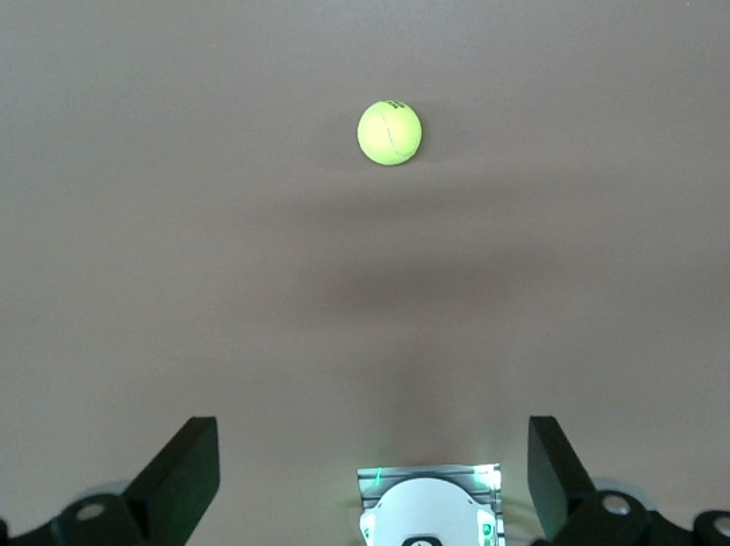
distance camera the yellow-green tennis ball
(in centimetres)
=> approximately 52.0 centimeters
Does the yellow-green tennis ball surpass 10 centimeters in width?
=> no
